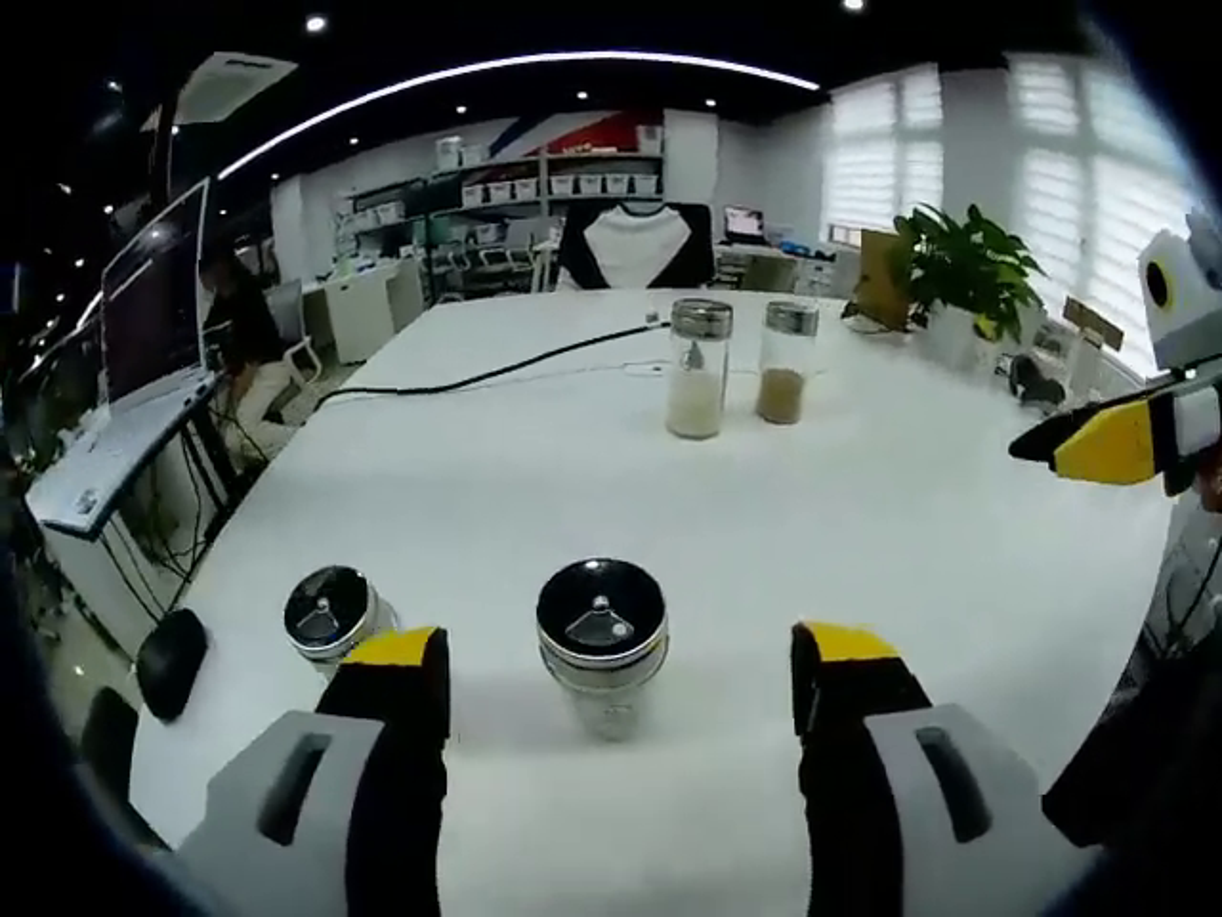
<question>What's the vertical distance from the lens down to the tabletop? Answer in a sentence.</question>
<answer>The camera is at 0.198 m.</answer>
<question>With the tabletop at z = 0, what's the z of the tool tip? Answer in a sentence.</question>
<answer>The tips are 0.086 m up.</answer>
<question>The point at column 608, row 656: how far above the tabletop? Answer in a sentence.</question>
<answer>It's 0.087 m up.</answer>
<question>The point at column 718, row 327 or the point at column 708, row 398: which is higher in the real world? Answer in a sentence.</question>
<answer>The point at column 718, row 327 is higher.</answer>
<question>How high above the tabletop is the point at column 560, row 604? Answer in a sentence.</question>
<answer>It's 0.088 m up.</answer>
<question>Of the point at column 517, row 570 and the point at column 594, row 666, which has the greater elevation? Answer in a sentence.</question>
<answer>The point at column 594, row 666 is higher.</answer>
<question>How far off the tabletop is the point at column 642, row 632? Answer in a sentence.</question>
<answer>Its height is 0.087 m.</answer>
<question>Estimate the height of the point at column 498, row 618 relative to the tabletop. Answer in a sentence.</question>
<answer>Its height is 0.000 m.</answer>
